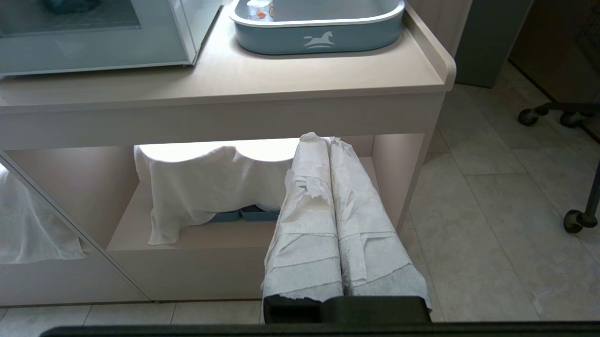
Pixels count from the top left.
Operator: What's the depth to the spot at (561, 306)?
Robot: About 1062 mm
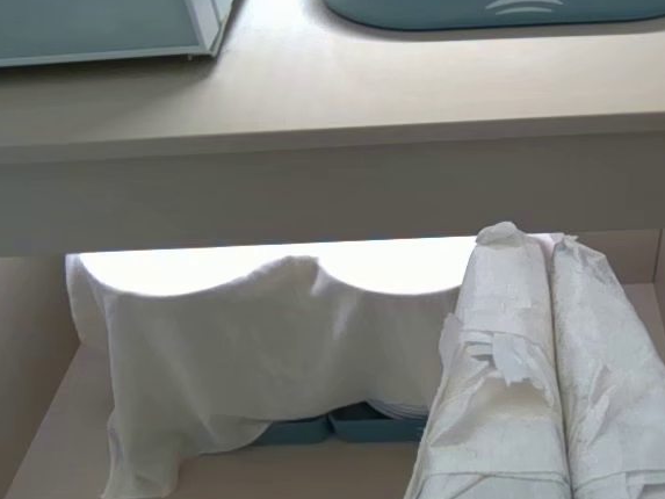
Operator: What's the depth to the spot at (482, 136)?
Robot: About 480 mm
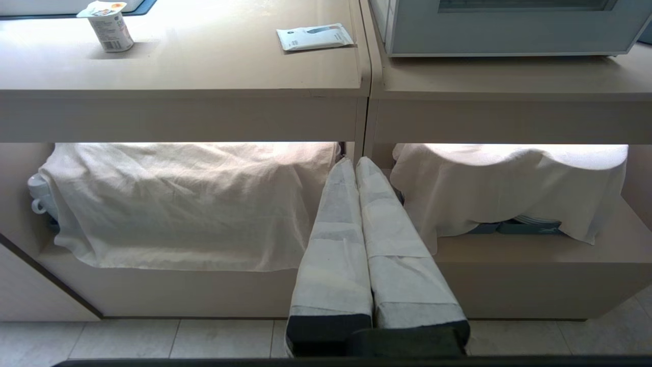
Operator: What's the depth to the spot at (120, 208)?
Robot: About 820 mm
